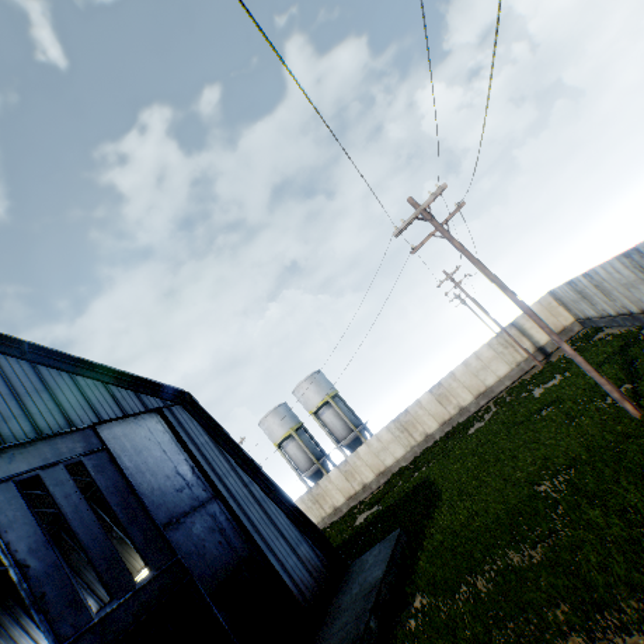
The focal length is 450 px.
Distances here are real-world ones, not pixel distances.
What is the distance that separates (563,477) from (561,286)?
19941 mm

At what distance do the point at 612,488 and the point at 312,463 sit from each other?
131 ft

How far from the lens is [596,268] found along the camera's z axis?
22060 mm

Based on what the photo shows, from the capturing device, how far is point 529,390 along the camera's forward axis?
2939 cm

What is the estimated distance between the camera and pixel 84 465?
45.1 feet

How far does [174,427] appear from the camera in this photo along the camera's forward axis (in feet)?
60.9

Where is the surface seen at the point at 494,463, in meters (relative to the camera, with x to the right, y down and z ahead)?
(7.06, 5.97, 19.15)

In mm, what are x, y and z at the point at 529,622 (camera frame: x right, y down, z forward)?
(3997, 5890, 8921)

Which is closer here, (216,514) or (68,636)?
(68,636)

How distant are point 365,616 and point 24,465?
1131cm

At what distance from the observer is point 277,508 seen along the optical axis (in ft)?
66.4

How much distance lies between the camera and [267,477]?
20.9m

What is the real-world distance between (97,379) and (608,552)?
16795mm

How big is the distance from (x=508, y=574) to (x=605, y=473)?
3634mm

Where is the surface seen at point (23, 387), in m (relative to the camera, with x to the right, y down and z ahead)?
(-10.13, 2.26, 14.28)

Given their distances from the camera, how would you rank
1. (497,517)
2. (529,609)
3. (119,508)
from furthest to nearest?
(497,517) → (119,508) → (529,609)

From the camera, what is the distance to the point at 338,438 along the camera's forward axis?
47.8 metres

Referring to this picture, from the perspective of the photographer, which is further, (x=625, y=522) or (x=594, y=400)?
(x=594, y=400)

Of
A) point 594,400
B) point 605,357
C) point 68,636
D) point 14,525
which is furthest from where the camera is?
point 605,357

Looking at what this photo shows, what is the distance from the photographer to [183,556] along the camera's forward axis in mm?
14311

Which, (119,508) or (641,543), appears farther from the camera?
(119,508)

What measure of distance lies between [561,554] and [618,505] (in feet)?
5.54

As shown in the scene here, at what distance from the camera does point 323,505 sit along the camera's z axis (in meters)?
41.5
